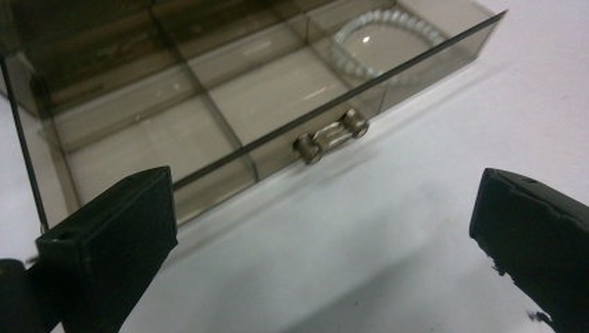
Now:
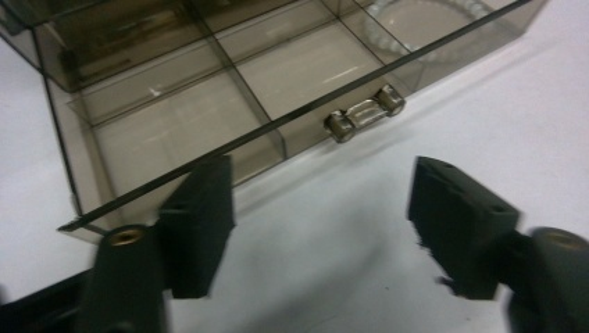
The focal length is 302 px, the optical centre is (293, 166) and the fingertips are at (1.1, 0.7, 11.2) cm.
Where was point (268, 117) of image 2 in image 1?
[239, 141]
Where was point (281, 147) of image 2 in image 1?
[252, 170]
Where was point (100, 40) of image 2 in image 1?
[73, 67]
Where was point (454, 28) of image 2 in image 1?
[415, 53]
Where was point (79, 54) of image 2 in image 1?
[51, 81]
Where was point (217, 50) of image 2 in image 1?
[189, 76]
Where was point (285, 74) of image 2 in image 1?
[256, 98]
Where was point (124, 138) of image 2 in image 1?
[97, 164]
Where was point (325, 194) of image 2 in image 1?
[297, 214]
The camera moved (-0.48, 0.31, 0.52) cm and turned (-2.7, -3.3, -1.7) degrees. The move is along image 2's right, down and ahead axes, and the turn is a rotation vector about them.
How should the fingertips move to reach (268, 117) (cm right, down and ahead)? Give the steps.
Same point in image 1: (239, 141)
Lens distortion: small
Corrected for the turn = (239, 141) rotated by (2.7, 3.3, 1.7) degrees = (258, 126)
Shift in x = 258 − 268 = -10 px
Pixels from centre = 258 − 293 = -35 px
Depth = (focal length × move right − pixels from centre × move ahead) / shift = (302 × (-0.48) − (-35) × 0.52) / (-10) = (-144.96 − (-18.2)) / (-10) = -126.76 / (-10) = 12.7 cm
Right of the camera = (x − centre x) × depth / focal length = (268 − 293) × 12.7 / 302 = -1.1 cm
Down from the camera = (y − centre y) × depth / focal length = (117 − 166) × 12.7 / 302 = -2.1 cm
Offset = (right, down, depth) − fingertips = (-1.1, -2.1, 12.7) − (1.1, 0.7, 11.2) = (-2.2, -2.8, 1.5) cm
Between the fingers? no
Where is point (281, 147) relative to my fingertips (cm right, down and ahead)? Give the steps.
Same point in image 1: (252, 170)
Lens distortion: small
Corrected for the turn = (252, 170) rotated by (2.7, 3.3, 1.7) degrees = (270, 155)
Shift in x = 270 − 281 = -11 px
Pixels from centre = 270 − 293 = -23 px
Depth = (focal length × move right − pixels from centre × move ahead) / shift = (302 × (-0.48) − (-23) × 0.52) / (-11) = (-144.96 − (-11.96)) / (-11) = -133 / (-11) = 12.1 cm
Right of the camera = (x − centre x) × depth / focal length = (281 − 293) × 12.1 / 302 = -0.5 cm
Down from the camera = (y − centre y) × depth / focal length = (147 − 166) × 12.1 / 302 = -0.8 cm
Offset = (right, down, depth) − fingertips = (-0.5, -0.8, 12.1) − (1.1, 0.7, 11.2) = (-1.6, -1.5, 0.9) cm
Between the fingers? maybe
